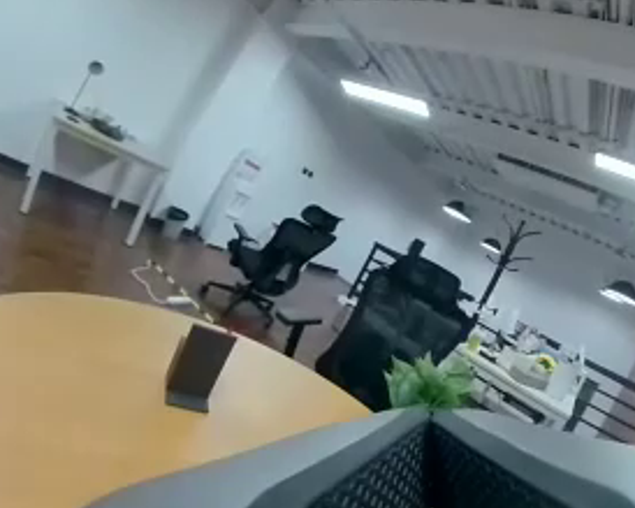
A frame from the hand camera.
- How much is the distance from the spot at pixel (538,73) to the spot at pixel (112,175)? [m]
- 4.27m
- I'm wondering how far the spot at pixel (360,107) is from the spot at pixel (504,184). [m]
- 2.56m
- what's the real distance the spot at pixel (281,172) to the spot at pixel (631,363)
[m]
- 5.83m
